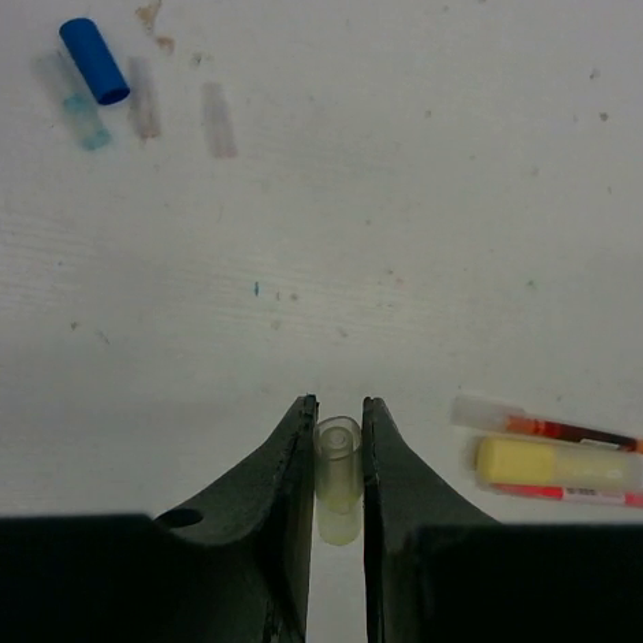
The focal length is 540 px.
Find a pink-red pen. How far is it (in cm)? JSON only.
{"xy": [639, 500], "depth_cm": 33.5}
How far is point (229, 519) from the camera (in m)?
0.071
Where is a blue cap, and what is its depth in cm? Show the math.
Position in the image: (80, 34)
Edges: (78, 69), (109, 53)
Apparent size = sqrt((109 - 78)^2 + (69 - 53)^2) = 35 px
Physical size ≈ 1.5 cm
Distance = focal length * physical size / apparent size = 540 * 1.5 / 35 = 23.1 cm
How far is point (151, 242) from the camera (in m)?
0.234
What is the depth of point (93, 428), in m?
0.223
